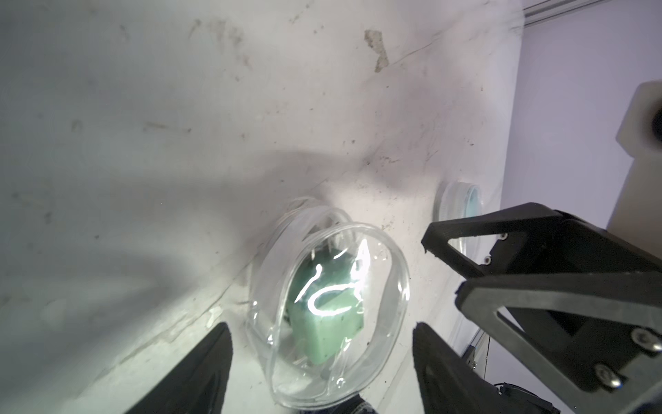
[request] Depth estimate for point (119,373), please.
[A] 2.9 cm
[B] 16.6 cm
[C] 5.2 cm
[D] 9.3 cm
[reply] [D] 9.3 cm
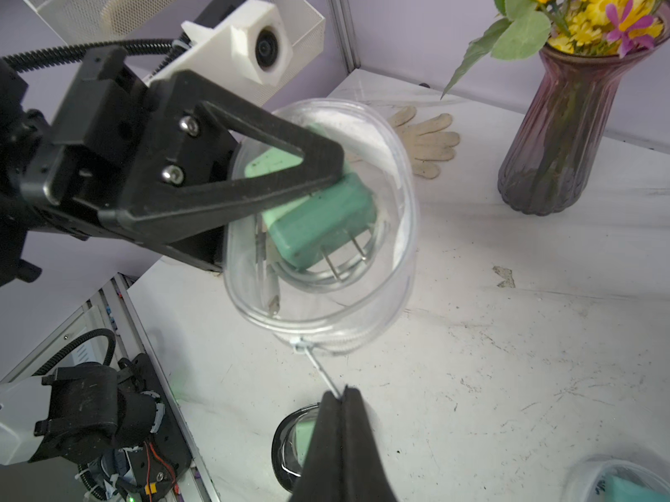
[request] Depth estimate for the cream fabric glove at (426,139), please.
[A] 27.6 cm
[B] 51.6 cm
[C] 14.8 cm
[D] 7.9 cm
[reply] [B] 51.6 cm
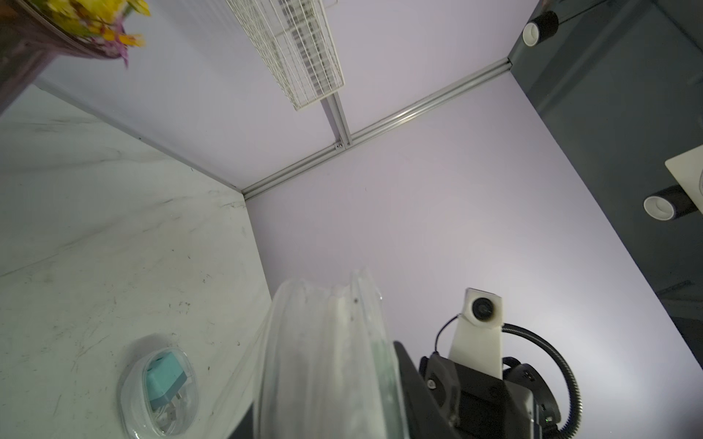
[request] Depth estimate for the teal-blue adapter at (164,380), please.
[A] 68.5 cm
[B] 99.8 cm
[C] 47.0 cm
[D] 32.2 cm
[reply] [D] 32.2 cm
